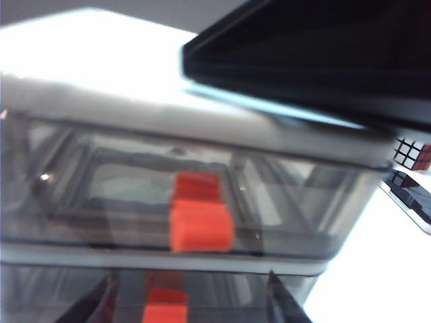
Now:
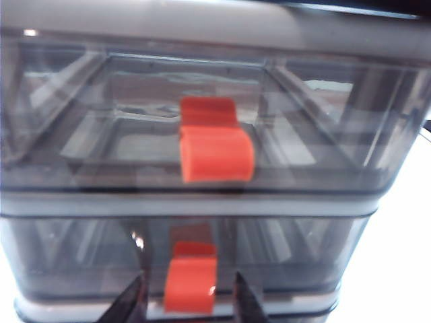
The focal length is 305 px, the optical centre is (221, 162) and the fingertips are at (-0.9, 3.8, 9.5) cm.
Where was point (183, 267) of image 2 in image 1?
[158, 313]
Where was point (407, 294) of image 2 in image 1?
out of view
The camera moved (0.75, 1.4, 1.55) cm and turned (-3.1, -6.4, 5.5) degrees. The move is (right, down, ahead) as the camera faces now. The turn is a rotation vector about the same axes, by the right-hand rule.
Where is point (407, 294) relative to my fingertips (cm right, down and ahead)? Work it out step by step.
In image 1: out of view, so can't triangulate
Depth ≈ 19.5 cm
Right of the camera = (x − centre x) × depth / focal length = (407 − 221) × 19.5 / 305 = 11.9 cm
Down from the camera = (y − centre y) × depth / focal length = (294 − 162) × 19.5 / 305 = 8.4 cm
From the fingertips = (right, down, depth) − fingertips = (11.9, 8.4, 19.5) − (-0.9, 3.8, 9.5) = (12.8, 4.6, 10.0) cm
Would closing now pinch that exact spot? no
